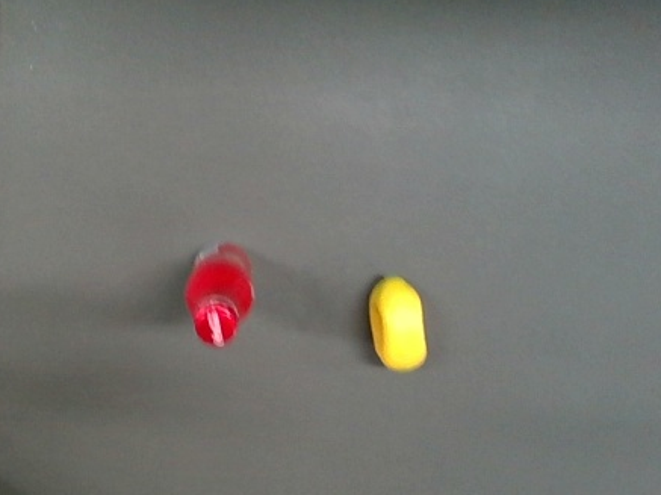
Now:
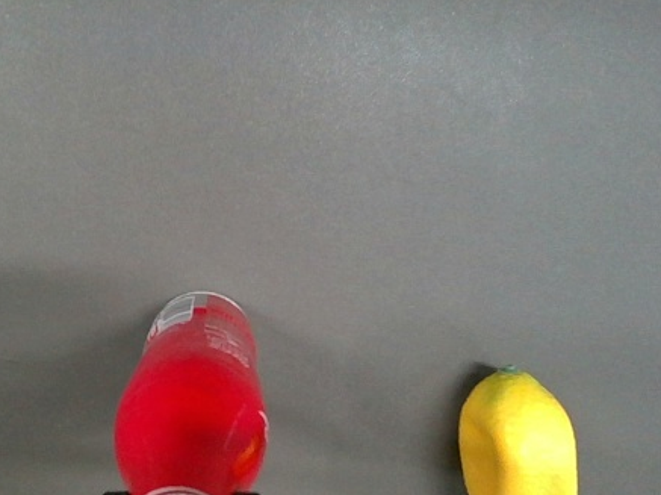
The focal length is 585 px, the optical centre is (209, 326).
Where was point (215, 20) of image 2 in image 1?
[222, 98]
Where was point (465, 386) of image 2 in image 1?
[369, 287]
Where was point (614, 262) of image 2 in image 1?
[450, 216]
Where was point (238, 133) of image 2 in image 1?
[237, 155]
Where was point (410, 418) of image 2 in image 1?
[341, 308]
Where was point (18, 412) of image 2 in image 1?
[124, 311]
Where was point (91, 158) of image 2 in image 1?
[160, 172]
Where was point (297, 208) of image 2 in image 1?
[270, 193]
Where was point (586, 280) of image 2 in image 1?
[435, 226]
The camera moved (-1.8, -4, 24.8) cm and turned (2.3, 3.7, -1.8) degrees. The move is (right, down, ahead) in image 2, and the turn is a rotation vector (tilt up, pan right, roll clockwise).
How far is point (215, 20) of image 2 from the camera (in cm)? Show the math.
Match in image 1: (222, 98)
Lens distortion: small
Without the rotation = (222, 98) rotated by (-2.3, -3.7, 1.8) degrees = (191, 125)
Disparity in y = 125 - 20 = 105 px
Pixels from centre = 125 - 326 = -201 px
Depth = (focal length * move down - pixels from centre * move ahead) / disparity = (585 * (-4) - (-201) * 24.8) / 105 = (-2340 - (-4984.8)) / 105 = 2644.8 / 105 = 25.2 cm
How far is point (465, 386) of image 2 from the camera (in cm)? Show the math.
Match in image 1: (369, 287)
Lens distortion: small
Without the rotation = (369, 287) rotated by (-2.3, -3.7, 1.8) degrees = (330, 315)
Disparity in x = 330 - 465 = -135 px
Pixels from centre = 330 - 209 = 121 px
Depth = (focal length * move right - pixels from centre * move ahead) / disparity = (585 * (-1.8) - 121 * 24.8) / (-135) = (-1053 - 3000.8) / (-135) = -4053.8 / (-135) = 30.0 cm
